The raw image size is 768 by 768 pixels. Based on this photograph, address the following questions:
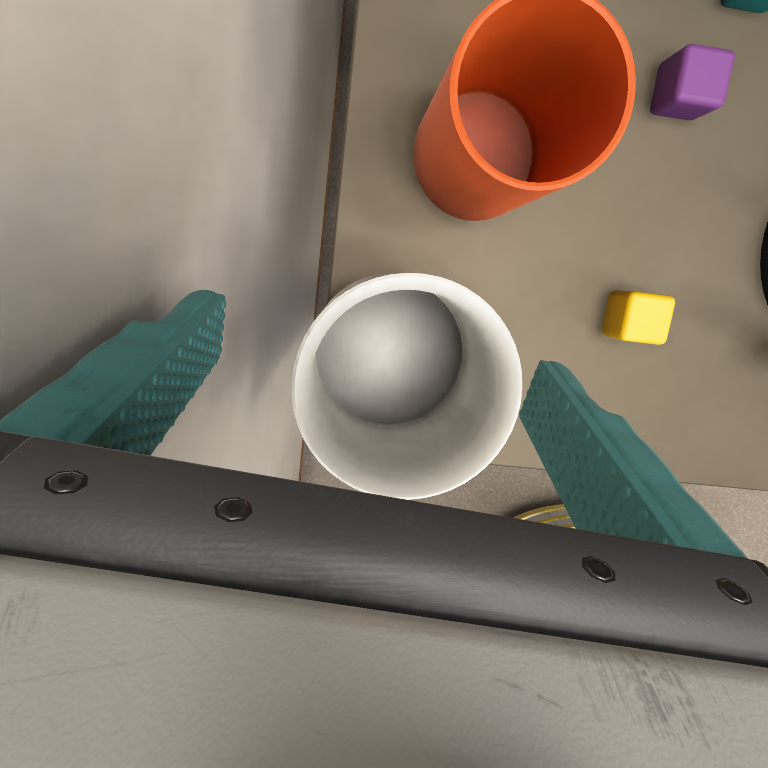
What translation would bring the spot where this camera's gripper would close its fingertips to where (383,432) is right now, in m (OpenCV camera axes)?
(0.001, 0.039, 0.135)

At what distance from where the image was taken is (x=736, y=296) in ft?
1.13

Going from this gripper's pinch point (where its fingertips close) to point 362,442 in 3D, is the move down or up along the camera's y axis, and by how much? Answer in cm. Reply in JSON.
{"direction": "down", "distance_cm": 4.1}

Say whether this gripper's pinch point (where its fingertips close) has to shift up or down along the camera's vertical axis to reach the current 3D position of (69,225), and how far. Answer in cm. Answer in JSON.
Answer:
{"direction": "up", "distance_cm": 2.6}

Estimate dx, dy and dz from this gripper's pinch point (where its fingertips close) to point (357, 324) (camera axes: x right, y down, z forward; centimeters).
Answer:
(-1.5, -2.8, 14.2)

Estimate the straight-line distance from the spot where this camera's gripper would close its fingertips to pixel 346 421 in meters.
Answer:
0.13

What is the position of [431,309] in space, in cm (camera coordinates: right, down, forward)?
(3.0, -4.7, 32.9)

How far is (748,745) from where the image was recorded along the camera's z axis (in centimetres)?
5.2

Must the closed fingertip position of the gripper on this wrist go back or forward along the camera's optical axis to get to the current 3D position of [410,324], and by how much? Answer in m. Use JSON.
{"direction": "forward", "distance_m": 0.145}

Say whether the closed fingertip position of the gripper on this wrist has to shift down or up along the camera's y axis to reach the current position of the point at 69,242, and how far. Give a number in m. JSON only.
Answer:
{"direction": "up", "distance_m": 0.023}

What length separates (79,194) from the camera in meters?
0.12

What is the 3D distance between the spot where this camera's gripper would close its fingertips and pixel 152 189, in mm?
90

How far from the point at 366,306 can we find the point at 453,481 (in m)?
0.14

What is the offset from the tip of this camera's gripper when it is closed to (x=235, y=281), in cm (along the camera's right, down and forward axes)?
(-8.1, -4.8, 10.4)

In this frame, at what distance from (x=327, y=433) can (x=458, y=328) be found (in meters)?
0.13

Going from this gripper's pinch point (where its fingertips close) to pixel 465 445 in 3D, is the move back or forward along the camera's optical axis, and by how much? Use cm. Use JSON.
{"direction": "forward", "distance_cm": 6.5}

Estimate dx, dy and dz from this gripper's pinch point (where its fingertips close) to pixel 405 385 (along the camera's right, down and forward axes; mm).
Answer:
(15, 10, 152)

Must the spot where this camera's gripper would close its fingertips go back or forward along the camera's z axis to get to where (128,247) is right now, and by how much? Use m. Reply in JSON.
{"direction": "back", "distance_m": 0.039}

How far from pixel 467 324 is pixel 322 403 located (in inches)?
3.54

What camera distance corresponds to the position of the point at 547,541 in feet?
0.25
